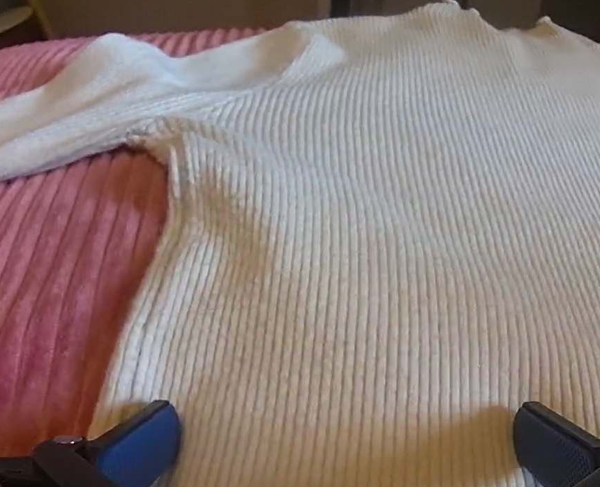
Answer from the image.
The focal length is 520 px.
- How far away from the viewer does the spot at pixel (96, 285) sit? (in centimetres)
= 20.1
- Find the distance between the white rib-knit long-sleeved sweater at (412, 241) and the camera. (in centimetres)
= 20.4
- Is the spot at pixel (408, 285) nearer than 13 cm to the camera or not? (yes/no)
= No
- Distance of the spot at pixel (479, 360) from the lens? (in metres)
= 0.160
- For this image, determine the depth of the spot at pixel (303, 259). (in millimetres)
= 195
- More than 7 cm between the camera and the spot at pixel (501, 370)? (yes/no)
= Yes
